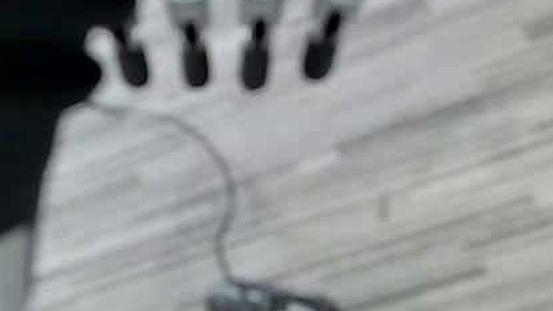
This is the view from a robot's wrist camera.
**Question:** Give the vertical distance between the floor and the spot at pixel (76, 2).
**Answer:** 55.7 centimetres

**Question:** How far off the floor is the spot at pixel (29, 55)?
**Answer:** 52.9 centimetres

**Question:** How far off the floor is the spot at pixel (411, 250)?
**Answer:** 0.0 centimetres

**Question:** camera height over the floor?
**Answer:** 61.7 centimetres

